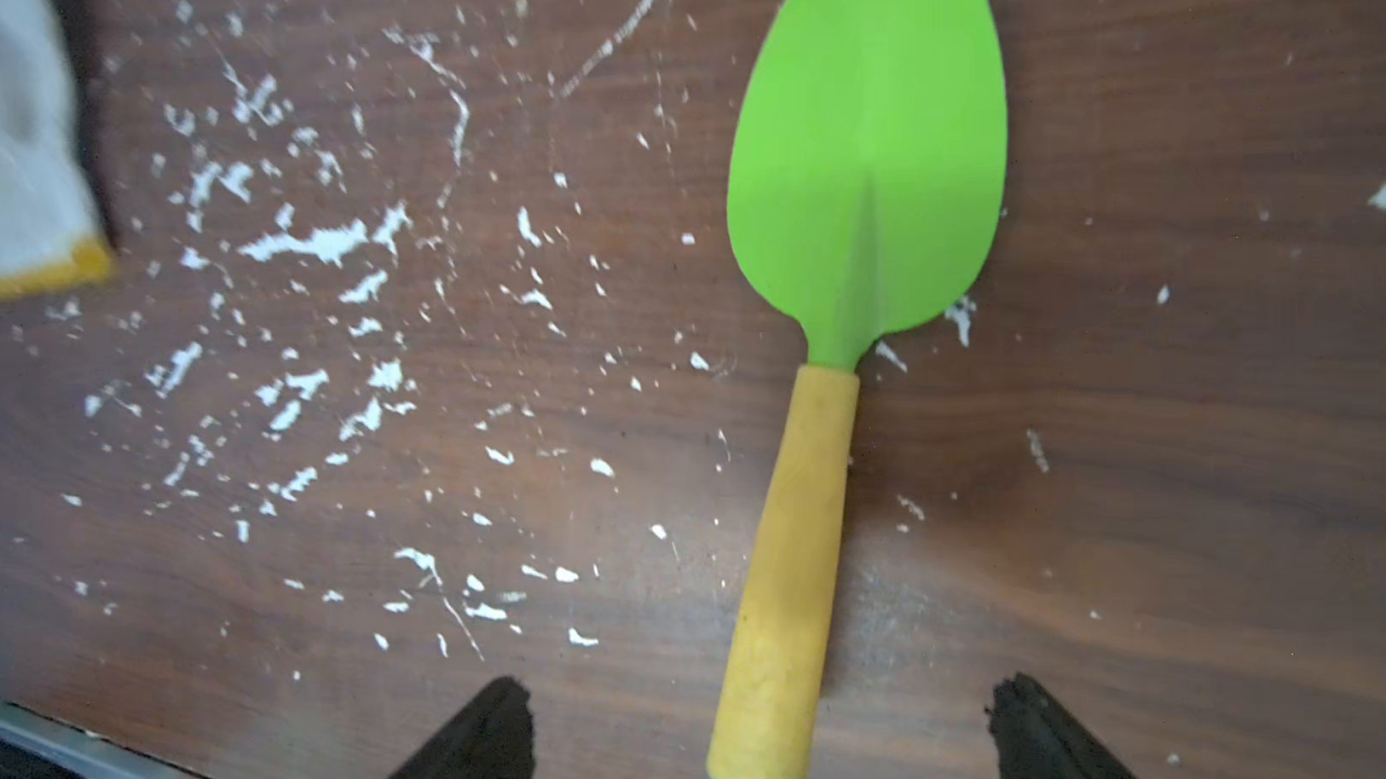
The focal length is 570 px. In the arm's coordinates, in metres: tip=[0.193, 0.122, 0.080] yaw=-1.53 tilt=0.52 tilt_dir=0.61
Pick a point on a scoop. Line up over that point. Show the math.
Scoop: at (868, 163)
Where the gripper would land: (808, 617)
Offset right in the picture ≈ 0.009 m
Offset up in the picture ≈ 0.108 m
Picture right, in the arm's axes = (cos(yaw), sin(yaw)) = (cos(-1.53), sin(-1.53)) = (0.041, -0.999)
Picture up, in the arm's axes = (-sin(yaw), cos(yaw)) = (0.999, 0.041)
Move = offset right · picture right + offset up · picture up = 0.009 · (0.041, -0.999) + 0.108 · (0.999, 0.041) = (0.108, -0.005) m
Target = tip + move = (0.193, 0.122) + (0.108, -0.005) = (0.301, 0.117) m
Length of the move = √(0.108² + (-0.005)²) = 0.108 m
Already lined up (within 0.02 m)? 0.108 ≥ 0.02, so no
